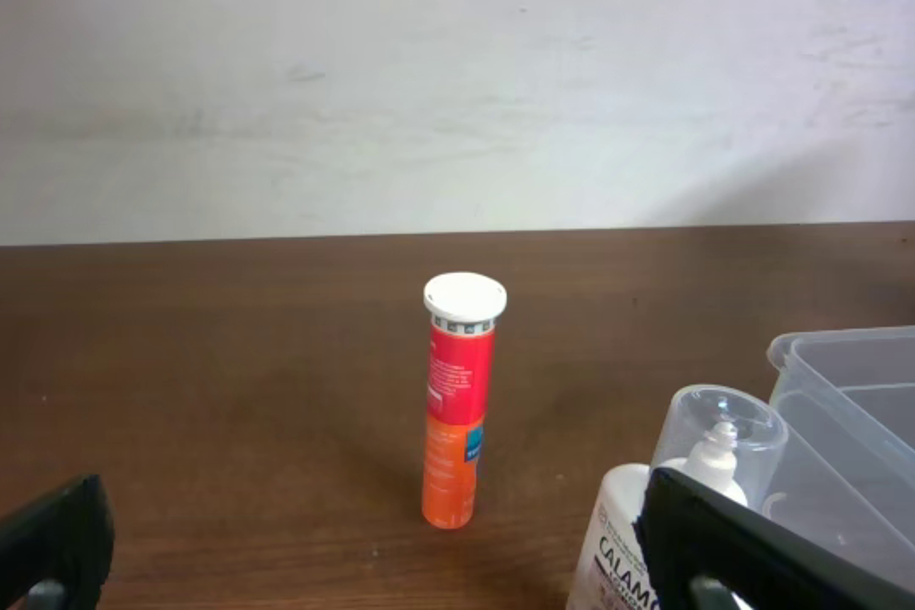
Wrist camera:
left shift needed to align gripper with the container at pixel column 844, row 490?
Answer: No
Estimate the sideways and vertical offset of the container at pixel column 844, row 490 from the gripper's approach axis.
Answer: Right: 20.4 cm, down: 10.6 cm
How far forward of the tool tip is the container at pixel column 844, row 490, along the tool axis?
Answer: Approx. 10.9 cm
